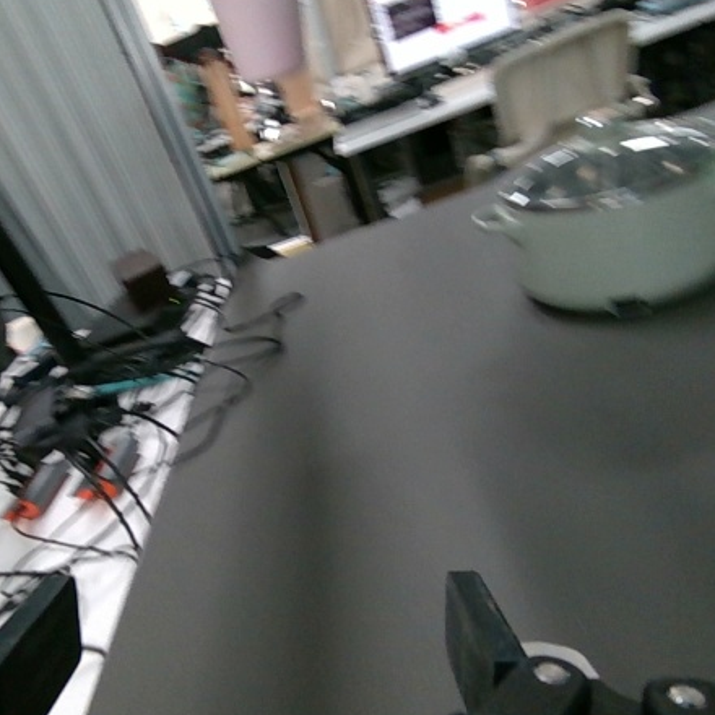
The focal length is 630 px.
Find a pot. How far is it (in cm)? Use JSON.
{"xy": [626, 218], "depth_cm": 62.2}
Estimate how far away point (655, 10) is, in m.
2.228
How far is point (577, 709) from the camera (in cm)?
9.6
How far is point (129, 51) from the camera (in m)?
1.162
